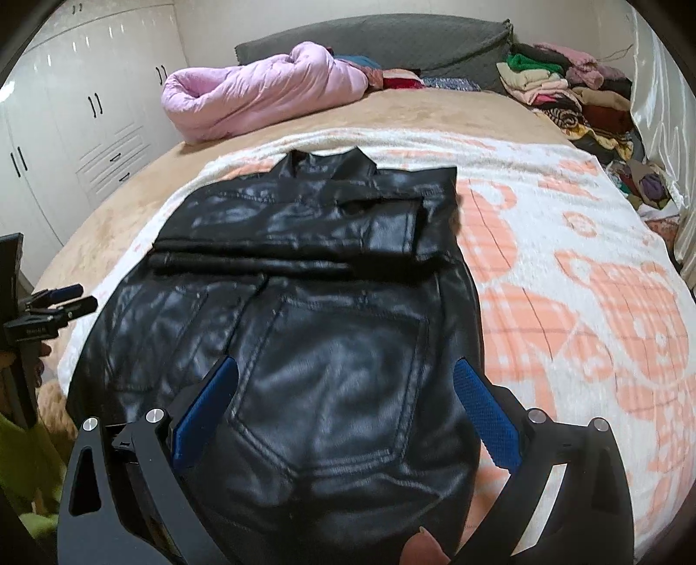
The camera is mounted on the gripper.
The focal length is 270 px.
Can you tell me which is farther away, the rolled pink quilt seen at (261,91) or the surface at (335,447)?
The rolled pink quilt seen at (261,91)
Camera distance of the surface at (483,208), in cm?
32.7 centimeters
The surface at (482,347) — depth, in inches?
6.7 inches
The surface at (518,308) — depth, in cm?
21.0 centimeters
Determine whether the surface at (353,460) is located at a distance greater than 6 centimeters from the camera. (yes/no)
Yes
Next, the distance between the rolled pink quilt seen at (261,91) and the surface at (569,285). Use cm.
108.2 centimeters
